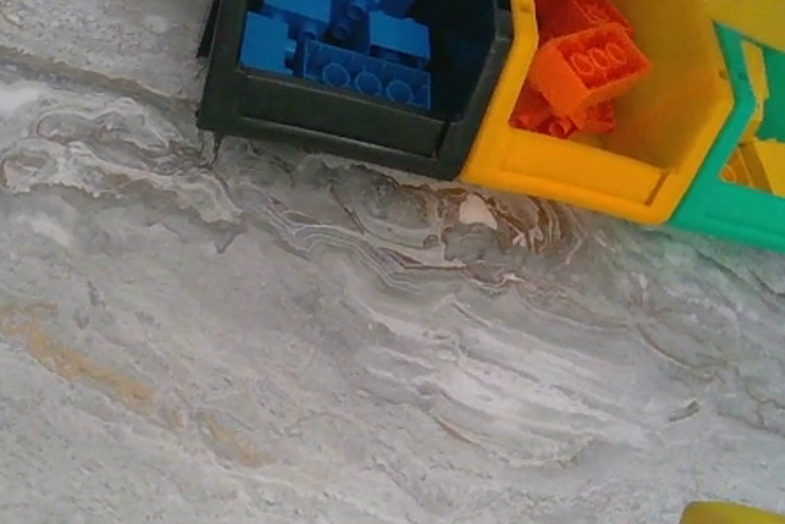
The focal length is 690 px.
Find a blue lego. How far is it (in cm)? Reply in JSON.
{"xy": [332, 65], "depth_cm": 31.4}
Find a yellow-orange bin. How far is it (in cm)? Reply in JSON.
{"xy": [633, 174], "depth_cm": 33.4}
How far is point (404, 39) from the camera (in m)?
0.33
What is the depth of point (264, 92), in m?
0.28
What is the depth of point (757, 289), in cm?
40.1
